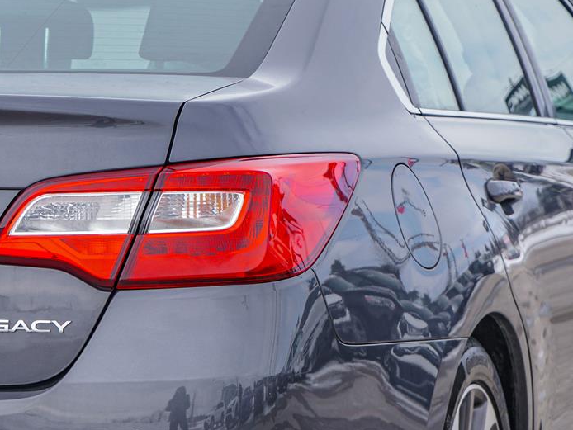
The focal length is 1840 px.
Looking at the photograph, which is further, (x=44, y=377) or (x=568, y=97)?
(x=568, y=97)

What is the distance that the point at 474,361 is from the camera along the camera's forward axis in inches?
136

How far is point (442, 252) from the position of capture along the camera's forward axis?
131 inches

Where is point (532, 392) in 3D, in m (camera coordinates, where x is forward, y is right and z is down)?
(3.83, 0.51, 0.37)

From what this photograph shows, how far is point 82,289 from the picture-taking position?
9.30 feet

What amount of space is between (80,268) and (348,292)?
0.45 m

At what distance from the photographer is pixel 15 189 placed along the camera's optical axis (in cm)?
287

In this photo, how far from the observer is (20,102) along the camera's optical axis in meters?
2.93

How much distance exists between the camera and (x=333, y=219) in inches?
119

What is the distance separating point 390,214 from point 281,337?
41 cm

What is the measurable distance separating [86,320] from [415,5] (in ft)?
4.26

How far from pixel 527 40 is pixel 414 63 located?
3.04 ft

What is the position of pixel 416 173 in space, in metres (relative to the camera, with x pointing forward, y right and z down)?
(3.33, 0.24, -0.07)

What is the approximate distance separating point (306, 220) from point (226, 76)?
0.33 metres

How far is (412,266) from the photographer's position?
3203 millimetres

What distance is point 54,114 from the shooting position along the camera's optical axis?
291 cm

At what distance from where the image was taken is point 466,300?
3369 millimetres

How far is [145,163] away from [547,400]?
1418 mm

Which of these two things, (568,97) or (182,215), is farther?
(568,97)

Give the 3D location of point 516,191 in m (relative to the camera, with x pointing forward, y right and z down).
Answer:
(3.77, 0.47, -0.05)
